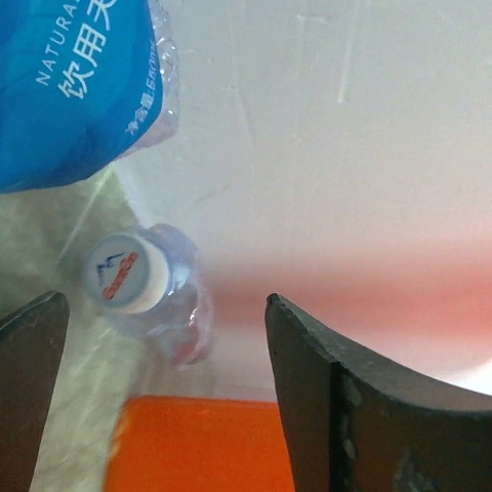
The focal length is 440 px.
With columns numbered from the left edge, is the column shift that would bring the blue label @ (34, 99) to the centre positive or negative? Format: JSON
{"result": "positive"}
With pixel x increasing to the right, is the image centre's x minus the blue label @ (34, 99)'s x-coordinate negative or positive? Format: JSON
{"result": "positive"}
